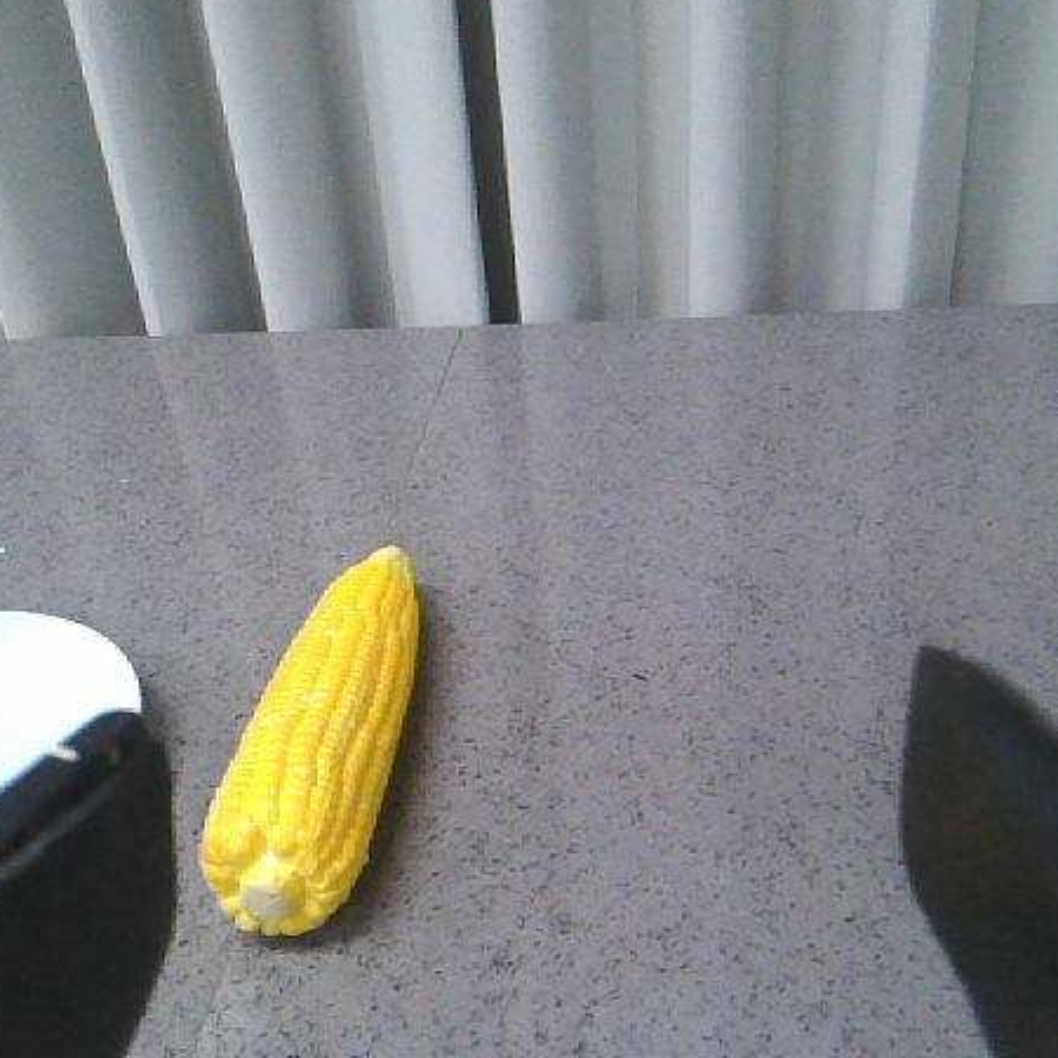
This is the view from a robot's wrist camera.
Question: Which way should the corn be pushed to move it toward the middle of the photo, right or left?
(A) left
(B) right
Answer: (B)

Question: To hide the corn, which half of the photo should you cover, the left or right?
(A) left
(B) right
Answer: (A)

